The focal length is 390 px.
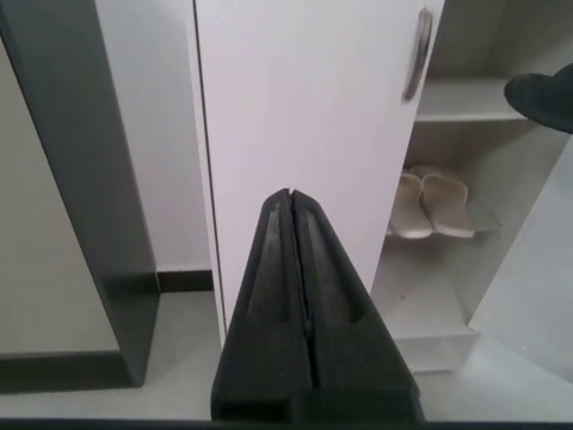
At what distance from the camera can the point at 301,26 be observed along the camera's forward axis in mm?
366

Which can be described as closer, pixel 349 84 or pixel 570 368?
pixel 349 84

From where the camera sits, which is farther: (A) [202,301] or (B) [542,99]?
(A) [202,301]

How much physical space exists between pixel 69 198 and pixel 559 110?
1.700 feet

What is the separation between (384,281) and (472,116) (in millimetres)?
378

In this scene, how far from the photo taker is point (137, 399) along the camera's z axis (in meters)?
0.698

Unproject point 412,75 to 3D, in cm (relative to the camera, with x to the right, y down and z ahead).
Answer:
(12.6, -14.0, 40.2)

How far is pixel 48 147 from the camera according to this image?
1.349 feet

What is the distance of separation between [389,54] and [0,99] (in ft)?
1.288

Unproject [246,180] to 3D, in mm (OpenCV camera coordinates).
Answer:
(-48, -40, 459)

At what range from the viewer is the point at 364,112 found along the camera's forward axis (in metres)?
0.424

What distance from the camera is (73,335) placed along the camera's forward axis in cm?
59.6

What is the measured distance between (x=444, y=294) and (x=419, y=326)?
0.316ft

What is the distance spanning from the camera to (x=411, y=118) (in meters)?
0.434

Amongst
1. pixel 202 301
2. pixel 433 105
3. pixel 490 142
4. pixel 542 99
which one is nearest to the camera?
pixel 542 99

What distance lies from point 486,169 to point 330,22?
17.01 inches

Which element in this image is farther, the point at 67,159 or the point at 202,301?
the point at 202,301

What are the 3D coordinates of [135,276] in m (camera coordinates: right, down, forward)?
(-0.286, 0.116, 0.715)

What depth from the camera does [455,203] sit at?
2.147 ft

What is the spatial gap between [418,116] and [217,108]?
0.843 ft

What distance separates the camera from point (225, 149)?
1.418 feet

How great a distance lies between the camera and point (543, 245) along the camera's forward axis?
0.570 meters

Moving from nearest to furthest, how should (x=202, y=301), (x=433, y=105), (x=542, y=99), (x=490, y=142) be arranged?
(x=542, y=99) < (x=433, y=105) < (x=490, y=142) < (x=202, y=301)
